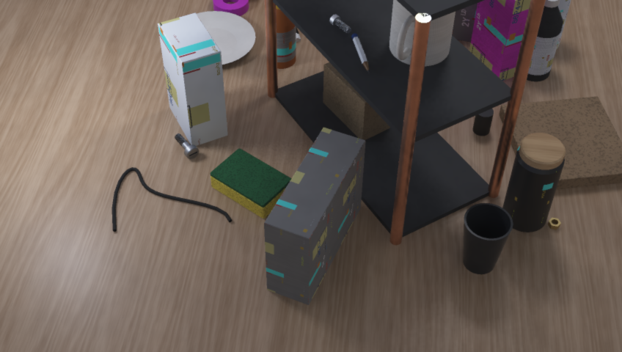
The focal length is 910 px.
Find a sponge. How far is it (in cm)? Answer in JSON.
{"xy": [249, 182], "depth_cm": 139.9}
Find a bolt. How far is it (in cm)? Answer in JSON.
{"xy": [188, 148], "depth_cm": 146.2}
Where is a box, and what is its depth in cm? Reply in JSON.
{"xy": [578, 136], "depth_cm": 148.6}
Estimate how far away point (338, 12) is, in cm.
139.6
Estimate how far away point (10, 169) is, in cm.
145.8
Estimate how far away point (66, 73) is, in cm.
161.5
